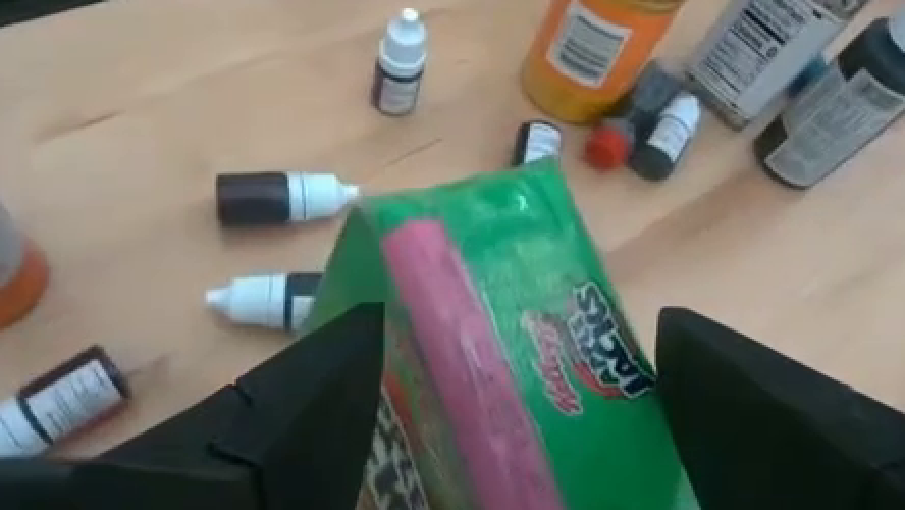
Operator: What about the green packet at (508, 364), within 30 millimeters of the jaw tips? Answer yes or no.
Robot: Yes.
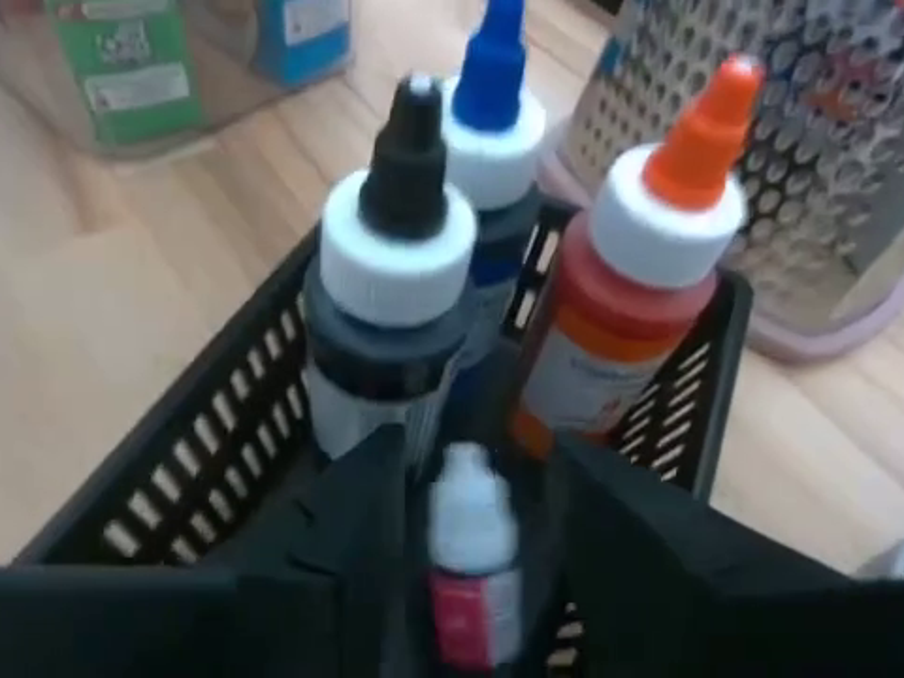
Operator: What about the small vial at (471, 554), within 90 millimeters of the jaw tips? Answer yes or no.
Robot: Yes.
